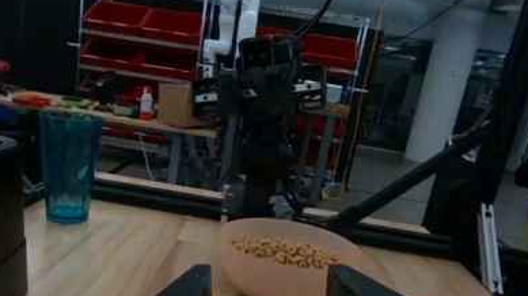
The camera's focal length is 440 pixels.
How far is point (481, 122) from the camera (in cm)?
70.5
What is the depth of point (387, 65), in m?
4.917
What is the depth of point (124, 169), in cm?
399.3
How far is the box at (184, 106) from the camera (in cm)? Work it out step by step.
Actual size ~ 26.2 cm
Edge pixels: (184, 84), (184, 126)
Size in pixels = 126 - 84 = 42 px
Distance from the camera = focal length * actual size / size in pixels = 440 * 26.2 / 42 = 274.5 cm
